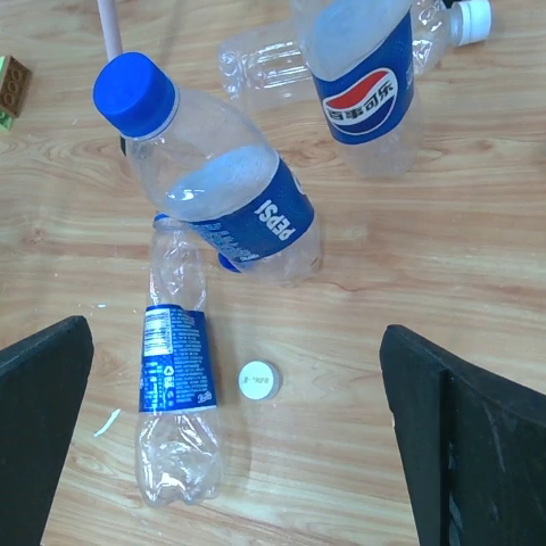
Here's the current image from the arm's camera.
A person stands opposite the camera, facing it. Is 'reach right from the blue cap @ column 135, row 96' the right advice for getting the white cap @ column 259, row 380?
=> No.
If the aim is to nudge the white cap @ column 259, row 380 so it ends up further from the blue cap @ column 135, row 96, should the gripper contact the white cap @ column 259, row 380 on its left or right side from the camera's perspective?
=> Left.
